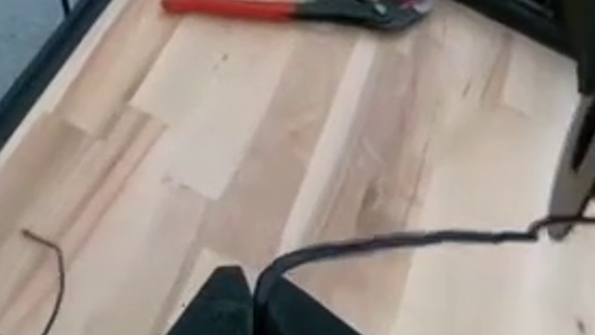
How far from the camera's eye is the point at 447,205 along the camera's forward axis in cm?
52.5

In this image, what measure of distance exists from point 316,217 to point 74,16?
226 mm

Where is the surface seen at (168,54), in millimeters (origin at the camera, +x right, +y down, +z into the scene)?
(-96, -83, 504)

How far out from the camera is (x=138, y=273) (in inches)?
15.95

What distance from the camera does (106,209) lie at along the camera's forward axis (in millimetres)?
419

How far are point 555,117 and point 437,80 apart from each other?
0.356 feet

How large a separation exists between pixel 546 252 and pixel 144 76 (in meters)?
0.317

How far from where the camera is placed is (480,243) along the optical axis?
1.695 feet

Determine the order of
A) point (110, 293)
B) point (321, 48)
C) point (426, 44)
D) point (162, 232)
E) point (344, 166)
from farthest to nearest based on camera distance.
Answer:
point (426, 44)
point (321, 48)
point (344, 166)
point (162, 232)
point (110, 293)

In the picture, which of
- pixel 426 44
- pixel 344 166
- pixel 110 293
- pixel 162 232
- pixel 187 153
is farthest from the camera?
pixel 426 44

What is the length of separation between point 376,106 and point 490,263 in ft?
0.466

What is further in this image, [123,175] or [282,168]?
[282,168]

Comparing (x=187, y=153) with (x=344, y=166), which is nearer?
(x=187, y=153)

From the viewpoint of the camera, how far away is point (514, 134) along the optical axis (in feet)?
1.942

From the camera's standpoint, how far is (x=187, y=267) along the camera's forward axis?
0.420 metres

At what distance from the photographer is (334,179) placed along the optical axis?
49.8 cm

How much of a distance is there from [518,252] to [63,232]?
0.321 m

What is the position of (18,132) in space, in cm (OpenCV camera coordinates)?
(-17.9, -2.3, 42.5)

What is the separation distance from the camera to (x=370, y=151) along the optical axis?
1.724 ft

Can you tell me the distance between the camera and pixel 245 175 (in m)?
0.473

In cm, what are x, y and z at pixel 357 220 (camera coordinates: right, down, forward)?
(3.9, 3.6, 48.8)

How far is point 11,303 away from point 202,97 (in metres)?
0.200

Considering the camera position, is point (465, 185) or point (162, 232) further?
point (465, 185)
